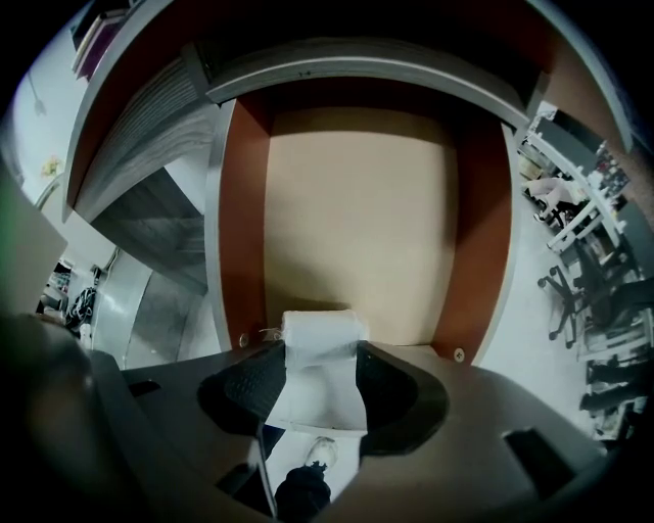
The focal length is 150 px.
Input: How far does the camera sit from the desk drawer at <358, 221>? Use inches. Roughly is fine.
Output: 4 inches
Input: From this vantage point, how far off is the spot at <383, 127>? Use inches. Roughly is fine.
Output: 4 inches
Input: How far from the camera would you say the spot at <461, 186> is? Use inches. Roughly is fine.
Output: 4 inches
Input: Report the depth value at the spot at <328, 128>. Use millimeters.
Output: 98 millimeters
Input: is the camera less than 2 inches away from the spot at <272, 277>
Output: No
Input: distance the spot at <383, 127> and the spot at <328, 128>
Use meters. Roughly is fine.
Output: 0.04 meters
